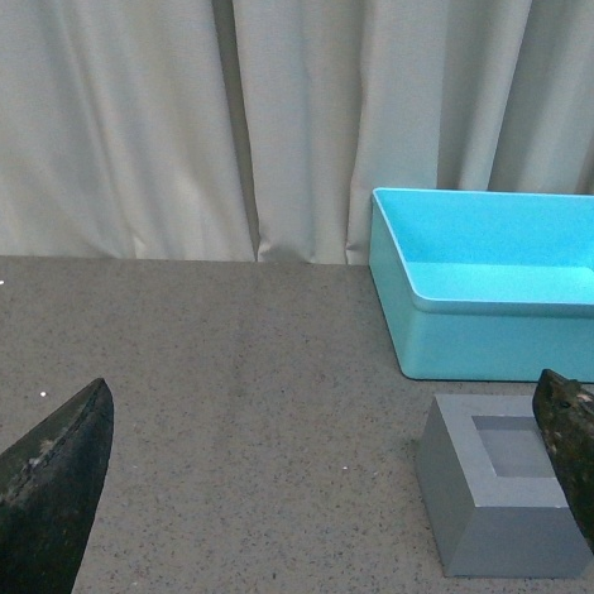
the square-recess cube at <502, 521> offset left or right	right by 12.8 cm
EE vertical move in image to aim at the square-recess cube at <502, 521>	down
